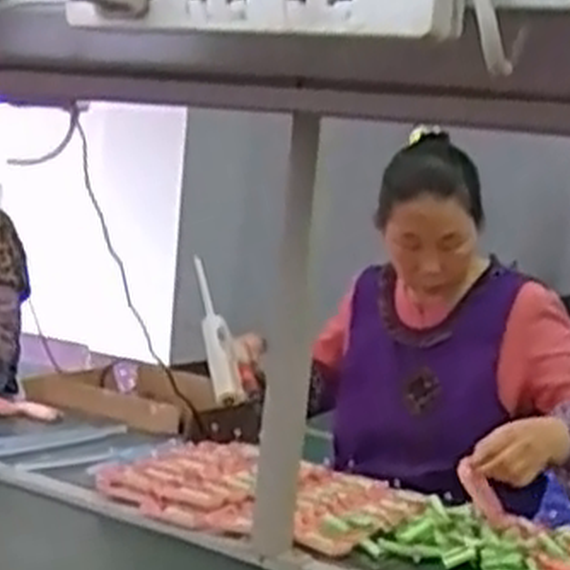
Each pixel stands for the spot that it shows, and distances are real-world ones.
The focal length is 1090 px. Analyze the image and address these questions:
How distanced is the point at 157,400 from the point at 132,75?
2.652ft

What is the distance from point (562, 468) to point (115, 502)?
23.02 inches

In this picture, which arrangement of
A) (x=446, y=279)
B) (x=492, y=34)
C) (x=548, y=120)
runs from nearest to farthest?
(x=492, y=34), (x=548, y=120), (x=446, y=279)

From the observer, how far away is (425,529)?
1.329 meters

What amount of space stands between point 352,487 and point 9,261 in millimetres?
973

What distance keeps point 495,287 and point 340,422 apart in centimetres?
36.0

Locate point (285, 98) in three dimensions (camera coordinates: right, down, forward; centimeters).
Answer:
(0.1, -18.4, 109.7)

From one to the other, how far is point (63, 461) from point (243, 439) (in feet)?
0.888

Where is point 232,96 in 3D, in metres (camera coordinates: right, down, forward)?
(-0.053, -0.190, 1.117)

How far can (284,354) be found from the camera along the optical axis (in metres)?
1.622

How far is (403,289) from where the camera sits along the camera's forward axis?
1.583 m

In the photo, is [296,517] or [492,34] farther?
[296,517]

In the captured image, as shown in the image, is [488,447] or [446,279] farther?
[446,279]

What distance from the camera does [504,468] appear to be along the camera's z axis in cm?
132.8

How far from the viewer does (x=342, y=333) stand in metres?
1.701

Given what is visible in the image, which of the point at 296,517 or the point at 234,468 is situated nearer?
the point at 296,517

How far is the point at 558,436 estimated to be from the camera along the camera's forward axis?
52.86 inches

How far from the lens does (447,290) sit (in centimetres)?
151.4

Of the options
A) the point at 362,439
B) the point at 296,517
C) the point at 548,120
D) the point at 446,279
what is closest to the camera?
the point at 548,120

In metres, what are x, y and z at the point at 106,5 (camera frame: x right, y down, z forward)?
(-0.067, -0.105, 0.419)

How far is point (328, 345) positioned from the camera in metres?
1.718

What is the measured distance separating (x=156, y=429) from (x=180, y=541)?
1.590ft

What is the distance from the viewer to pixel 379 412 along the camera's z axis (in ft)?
5.342
